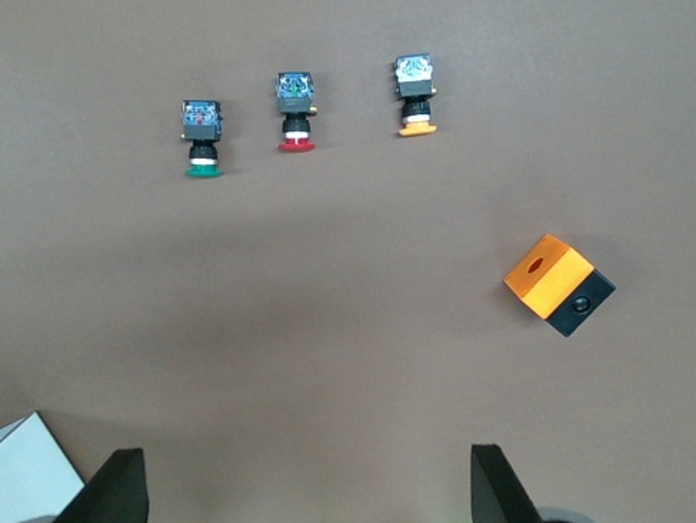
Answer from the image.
Looking through the camera, the point at column 418, row 412 is about 26.5 in away.
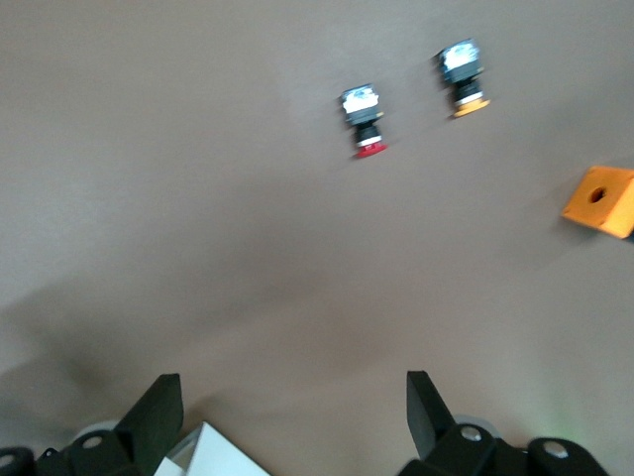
Looking through the camera, the point at column 472, row 73 is about 17.0 in away.
